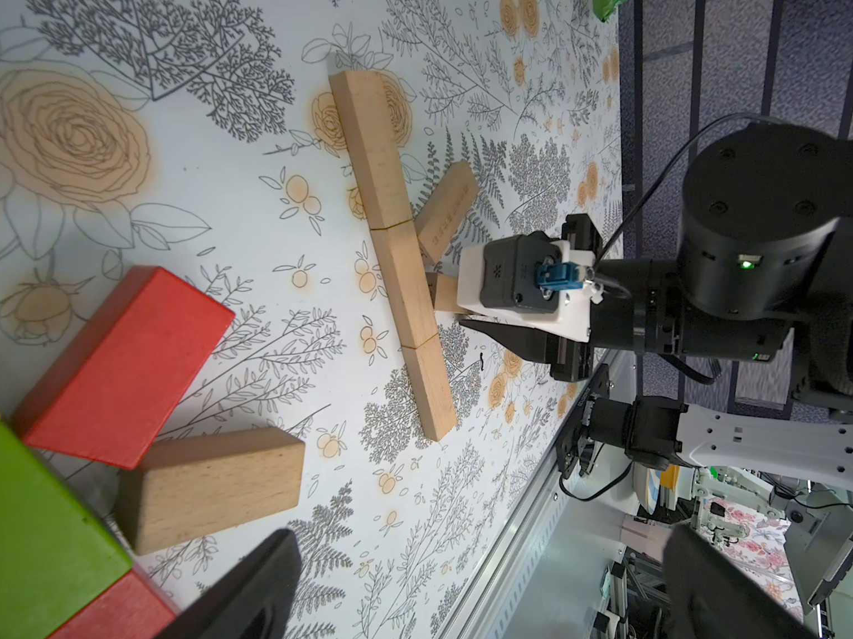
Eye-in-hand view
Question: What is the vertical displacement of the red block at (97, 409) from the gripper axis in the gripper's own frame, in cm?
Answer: 1.5 cm up.

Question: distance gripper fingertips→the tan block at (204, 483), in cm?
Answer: Approx. 11.5 cm.

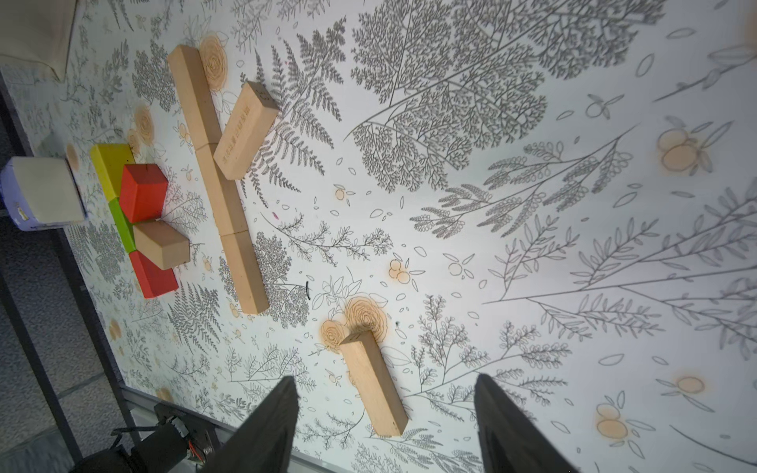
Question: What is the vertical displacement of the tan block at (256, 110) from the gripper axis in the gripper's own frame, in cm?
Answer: 7.9 cm up.

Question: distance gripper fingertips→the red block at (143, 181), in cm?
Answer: Approx. 34.0 cm.

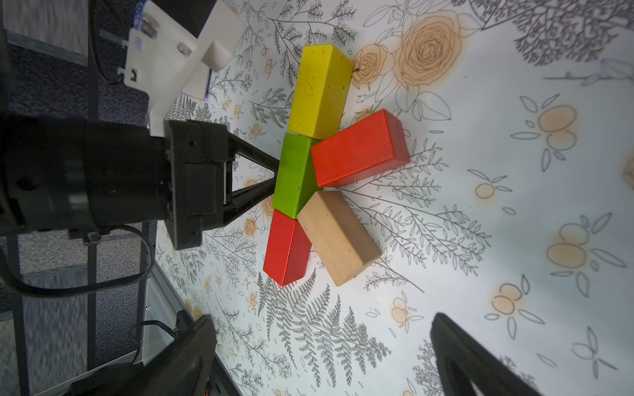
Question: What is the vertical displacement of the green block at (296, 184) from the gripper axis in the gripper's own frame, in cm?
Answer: 1.9 cm up.

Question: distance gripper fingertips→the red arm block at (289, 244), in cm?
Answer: Approx. 9.3 cm.

